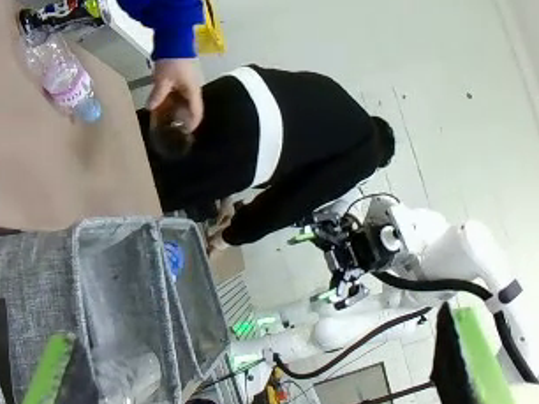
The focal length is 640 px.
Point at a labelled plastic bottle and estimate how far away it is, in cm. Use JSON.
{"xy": [64, 80], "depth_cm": 77.9}
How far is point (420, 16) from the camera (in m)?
3.645
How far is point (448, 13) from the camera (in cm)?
361.2
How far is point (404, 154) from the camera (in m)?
3.642
